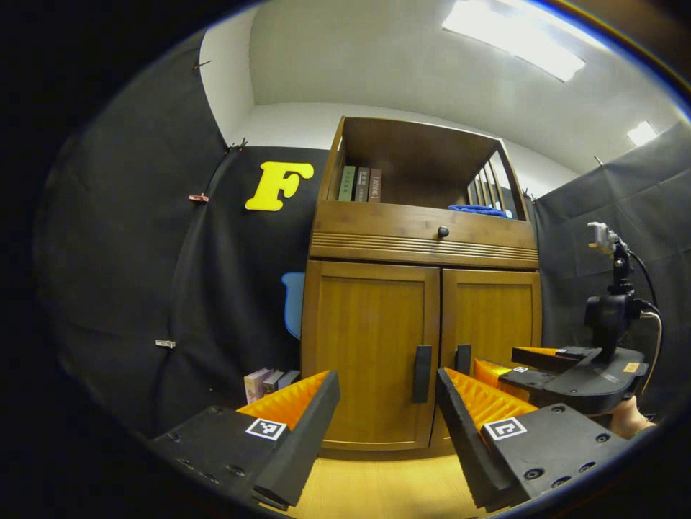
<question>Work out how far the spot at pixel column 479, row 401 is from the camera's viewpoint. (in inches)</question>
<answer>3in</answer>
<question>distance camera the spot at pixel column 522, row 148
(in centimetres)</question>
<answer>166cm</answer>
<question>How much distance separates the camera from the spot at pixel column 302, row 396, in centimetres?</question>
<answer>11cm</answer>
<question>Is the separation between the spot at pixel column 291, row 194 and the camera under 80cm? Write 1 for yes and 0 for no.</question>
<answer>0</answer>
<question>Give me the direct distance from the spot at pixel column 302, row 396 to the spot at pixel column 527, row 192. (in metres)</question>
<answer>1.80m</answer>
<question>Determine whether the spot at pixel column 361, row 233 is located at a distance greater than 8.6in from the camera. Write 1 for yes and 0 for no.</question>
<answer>1</answer>
